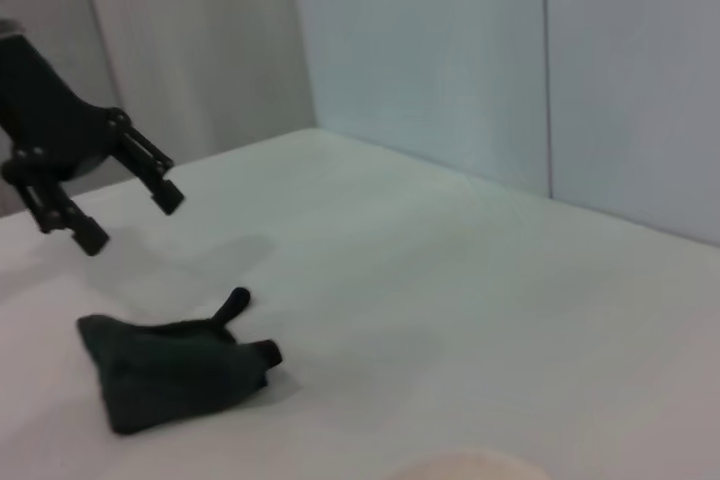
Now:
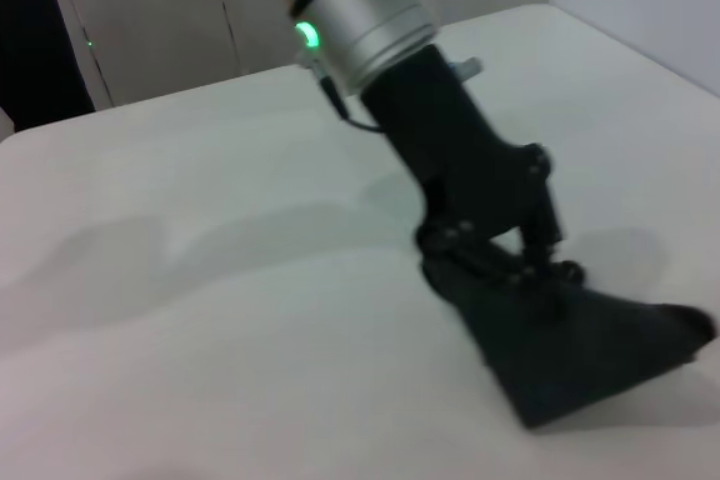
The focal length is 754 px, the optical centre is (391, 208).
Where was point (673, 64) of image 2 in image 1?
[428, 153]
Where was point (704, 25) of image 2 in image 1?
[444, 114]
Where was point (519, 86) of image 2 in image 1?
[302, 185]
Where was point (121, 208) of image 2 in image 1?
out of view
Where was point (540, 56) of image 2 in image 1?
[318, 163]
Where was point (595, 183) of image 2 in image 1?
[377, 240]
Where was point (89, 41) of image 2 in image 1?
out of view
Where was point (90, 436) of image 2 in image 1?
out of view
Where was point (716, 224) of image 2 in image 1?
[479, 250]
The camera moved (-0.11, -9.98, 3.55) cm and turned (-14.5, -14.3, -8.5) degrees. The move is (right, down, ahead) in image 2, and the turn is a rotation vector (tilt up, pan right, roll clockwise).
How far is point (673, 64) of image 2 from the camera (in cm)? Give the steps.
Same point in image 1: (428, 153)
Lens distortion: small
Without the rotation = (428, 153) rotated by (14.5, 14.3, 8.5) degrees = (655, -33)
Shift in y = -33 - 64 = -97 px
Pixels from centre = -33 - 208 = -241 px
Depth = (focal length * move down - pixels from centre * move ahead) / shift = (754 * (-9.98) - (-241) * 3.55) / (-97) = (-7524.92 - (-855.55)) / (-97) = -6669.37 / (-97) = 68.8 cm
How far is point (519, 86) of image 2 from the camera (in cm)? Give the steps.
Same point in image 1: (302, 185)
Lens distortion: small
Without the rotation = (302, 185) rotated by (14.5, 14.3, 8.5) degrees = (511, -12)
Shift in y = -12 - 86 = -98 px
Pixels from centre = -12 - 208 = -220 px
Depth = (focal length * move down - pixels from centre * move ahead) / shift = (754 * (-9.98) - (-220) * 3.55) / (-98) = (-7524.92 - (-781)) / (-98) = -6743.92 / (-98) = 68.8 cm
